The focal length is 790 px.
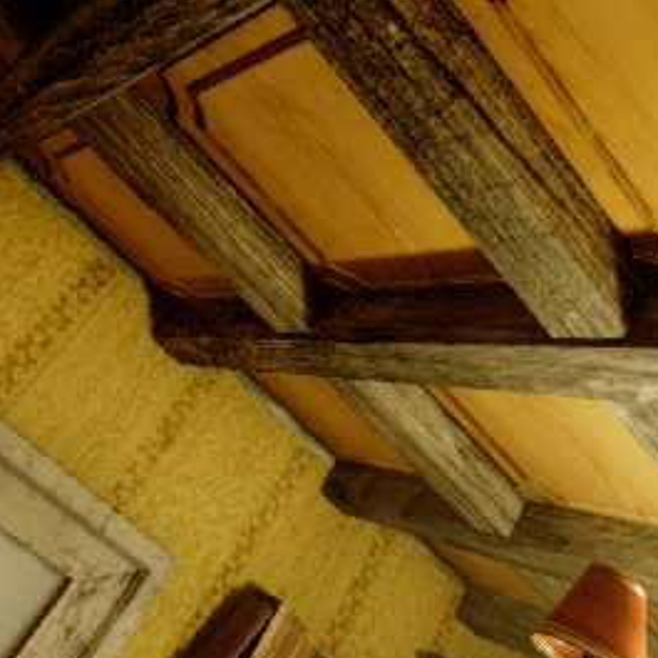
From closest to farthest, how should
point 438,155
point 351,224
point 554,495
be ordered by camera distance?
point 438,155 → point 351,224 → point 554,495

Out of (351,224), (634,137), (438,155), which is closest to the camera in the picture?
(634,137)

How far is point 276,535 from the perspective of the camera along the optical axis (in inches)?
114

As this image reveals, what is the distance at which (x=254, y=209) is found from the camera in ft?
5.87

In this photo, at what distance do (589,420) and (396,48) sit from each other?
3.45 feet

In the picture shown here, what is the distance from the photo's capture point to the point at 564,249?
1102mm

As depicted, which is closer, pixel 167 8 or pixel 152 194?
pixel 167 8

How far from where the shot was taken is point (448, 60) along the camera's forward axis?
0.97m

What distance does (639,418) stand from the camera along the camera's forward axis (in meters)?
1.35

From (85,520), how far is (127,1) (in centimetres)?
170

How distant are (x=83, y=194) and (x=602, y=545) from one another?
65.8 inches

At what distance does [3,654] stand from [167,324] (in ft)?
3.13

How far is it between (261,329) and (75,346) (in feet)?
2.32

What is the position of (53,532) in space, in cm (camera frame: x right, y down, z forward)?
(-76, 53, 248)

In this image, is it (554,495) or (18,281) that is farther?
(18,281)

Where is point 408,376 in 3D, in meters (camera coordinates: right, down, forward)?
(0.17, 0.08, 1.73)

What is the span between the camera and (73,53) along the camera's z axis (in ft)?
4.57

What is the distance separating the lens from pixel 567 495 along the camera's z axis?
211 cm

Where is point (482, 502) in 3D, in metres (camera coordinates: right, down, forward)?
(0.41, 0.43, 2.20)

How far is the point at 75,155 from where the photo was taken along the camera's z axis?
211cm

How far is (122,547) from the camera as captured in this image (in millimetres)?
2540

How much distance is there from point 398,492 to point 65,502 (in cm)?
99

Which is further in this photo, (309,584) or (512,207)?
(309,584)
